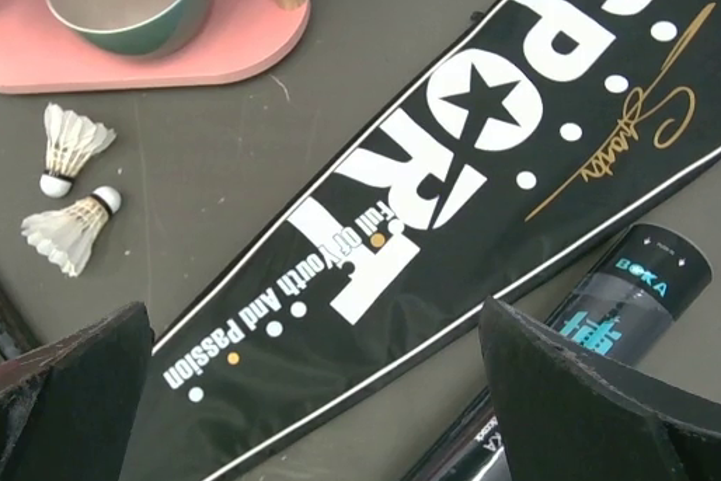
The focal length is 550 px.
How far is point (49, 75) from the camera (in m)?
0.561
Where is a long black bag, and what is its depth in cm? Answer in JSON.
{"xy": [442, 206], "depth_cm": 46.1}
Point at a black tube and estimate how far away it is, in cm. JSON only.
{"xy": [624, 296], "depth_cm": 37.4}
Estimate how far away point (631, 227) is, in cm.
41.5
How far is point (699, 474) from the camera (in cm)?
6.4
